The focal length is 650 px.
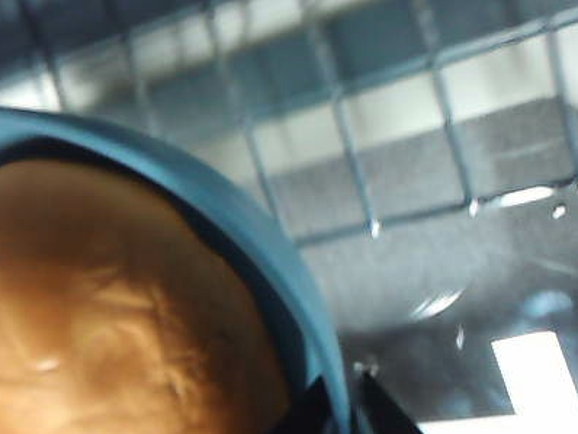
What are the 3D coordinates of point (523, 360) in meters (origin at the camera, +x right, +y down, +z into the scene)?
(0.084, 0.051, 0.225)

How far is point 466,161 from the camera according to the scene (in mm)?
213

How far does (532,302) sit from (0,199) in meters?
0.167

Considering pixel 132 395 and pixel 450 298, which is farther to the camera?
pixel 450 298

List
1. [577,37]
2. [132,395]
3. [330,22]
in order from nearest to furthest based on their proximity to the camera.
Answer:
[132,395] → [577,37] → [330,22]

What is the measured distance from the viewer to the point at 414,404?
247mm

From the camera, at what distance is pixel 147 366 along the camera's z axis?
0.119 meters

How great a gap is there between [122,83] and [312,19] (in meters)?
0.079

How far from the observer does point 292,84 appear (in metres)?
0.229

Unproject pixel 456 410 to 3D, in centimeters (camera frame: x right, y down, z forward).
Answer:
(6.4, 7.4, 24.1)

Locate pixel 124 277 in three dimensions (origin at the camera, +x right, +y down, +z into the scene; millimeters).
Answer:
(-29, 11, 121)

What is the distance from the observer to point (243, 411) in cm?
12.4

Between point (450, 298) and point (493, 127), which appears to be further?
point (450, 298)

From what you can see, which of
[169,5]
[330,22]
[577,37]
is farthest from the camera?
[169,5]

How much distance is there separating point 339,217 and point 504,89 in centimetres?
7.2

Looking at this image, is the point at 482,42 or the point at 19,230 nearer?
the point at 19,230

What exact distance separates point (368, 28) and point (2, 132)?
12.3 cm

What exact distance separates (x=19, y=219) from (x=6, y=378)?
2.8 cm

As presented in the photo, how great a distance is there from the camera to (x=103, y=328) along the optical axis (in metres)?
0.119

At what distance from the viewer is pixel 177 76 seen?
0.804 ft

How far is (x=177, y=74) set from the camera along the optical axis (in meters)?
0.245

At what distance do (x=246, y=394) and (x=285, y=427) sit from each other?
24mm

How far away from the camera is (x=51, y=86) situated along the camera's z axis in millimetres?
268
